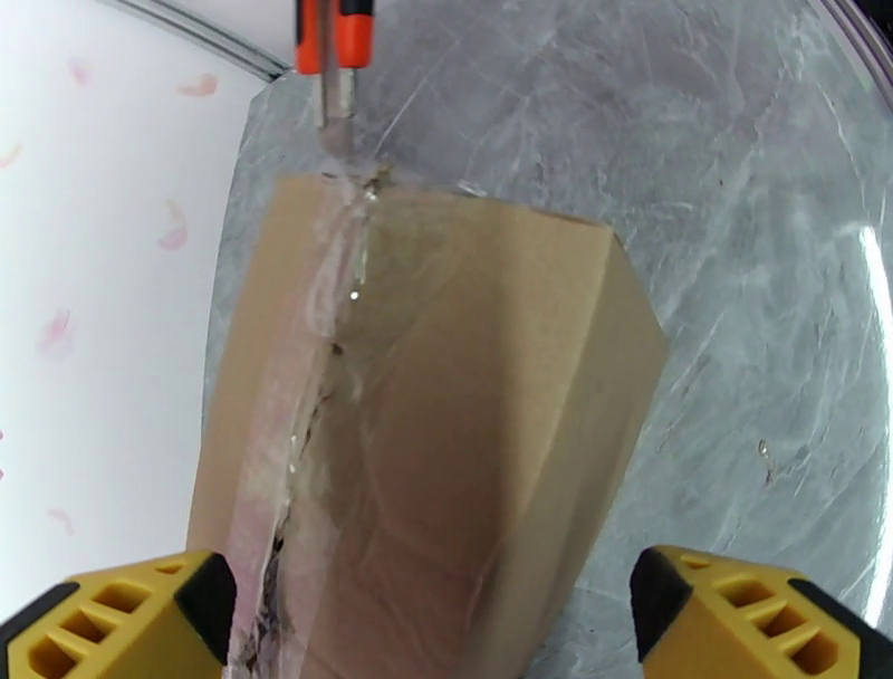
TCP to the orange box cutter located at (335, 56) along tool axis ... 11.1 centimetres
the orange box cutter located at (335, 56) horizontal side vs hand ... left
